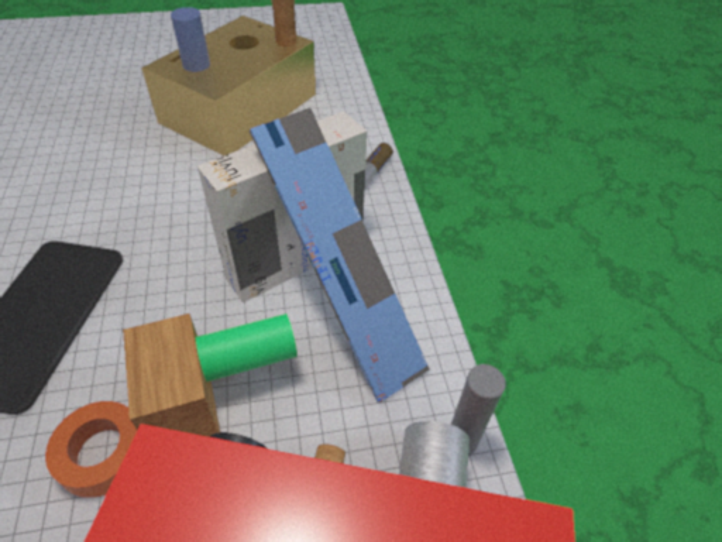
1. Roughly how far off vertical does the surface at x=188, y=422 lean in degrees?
approx. 0 degrees
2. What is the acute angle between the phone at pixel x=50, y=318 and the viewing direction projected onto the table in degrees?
approx. 8 degrees
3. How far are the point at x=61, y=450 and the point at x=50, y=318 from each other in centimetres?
approx. 12 cm
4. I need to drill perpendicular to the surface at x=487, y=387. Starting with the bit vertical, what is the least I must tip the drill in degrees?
approx. 0 degrees
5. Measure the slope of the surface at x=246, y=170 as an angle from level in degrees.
approx. 1 degree
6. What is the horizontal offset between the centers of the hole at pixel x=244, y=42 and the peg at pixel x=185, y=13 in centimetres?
approx. 7 cm
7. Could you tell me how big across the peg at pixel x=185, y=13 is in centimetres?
approx. 3 cm
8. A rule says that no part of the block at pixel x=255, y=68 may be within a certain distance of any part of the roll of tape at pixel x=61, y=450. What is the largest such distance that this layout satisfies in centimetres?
approx. 29 cm
